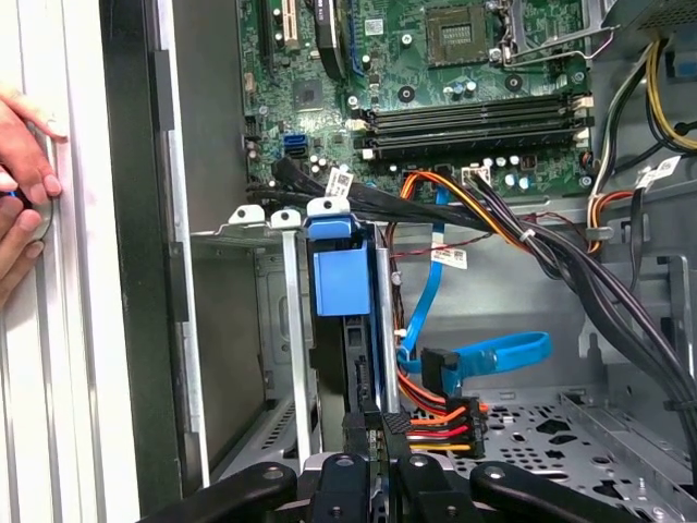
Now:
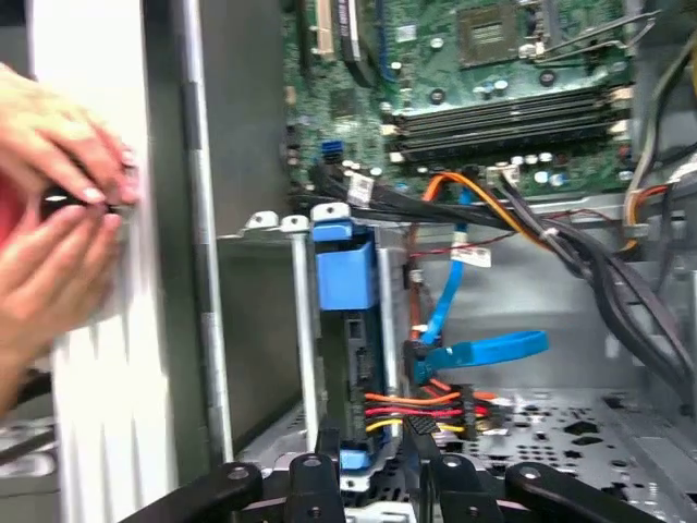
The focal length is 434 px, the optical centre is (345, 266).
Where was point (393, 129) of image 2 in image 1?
[363, 124]
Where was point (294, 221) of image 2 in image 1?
[284, 216]
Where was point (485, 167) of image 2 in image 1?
[457, 167]
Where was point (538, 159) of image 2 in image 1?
[507, 162]
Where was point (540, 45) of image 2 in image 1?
[508, 50]
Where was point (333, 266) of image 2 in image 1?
[332, 266]
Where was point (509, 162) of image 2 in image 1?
[480, 164]
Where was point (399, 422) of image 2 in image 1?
hidden
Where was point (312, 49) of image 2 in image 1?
[274, 34]
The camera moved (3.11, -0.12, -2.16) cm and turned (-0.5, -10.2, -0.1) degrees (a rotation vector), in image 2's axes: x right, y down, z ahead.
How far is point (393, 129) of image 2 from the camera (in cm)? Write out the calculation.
Same point in image 1: (363, 124)
Lens distortion: small
Without the rotation = (363, 124) rotated by (0.5, 10.2, 0.1) degrees = (442, 116)
Parallax in x = 442 - 393 = 49 px
Pixels from centre = 442 - 345 = 97 px
Depth = (focal length * move right - pixels from centre * move ahead) / parallax = (434 * 3.11 - 97 * (-2.16)) / 49 = (1349.74 - (-209.52)) / 49 = 1559.26 / 49 = 31.8 cm
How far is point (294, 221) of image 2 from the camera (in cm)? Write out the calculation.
Same point in image 1: (284, 216)
Lens distortion: small
Without the rotation = (284, 216) rotated by (0.5, 10.2, 0.1) degrees = (362, 213)
Parallax in x = 362 - 294 = 68 px
Pixels from centre = 362 - 345 = 17 px
Depth = (focal length * move right - pixels from centre * move ahead) / parallax = (434 * 3.11 - 17 * (-2.16)) / 68 = (1349.74 - (-36.72)) / 68 = 1386.46 / 68 = 20.4 cm
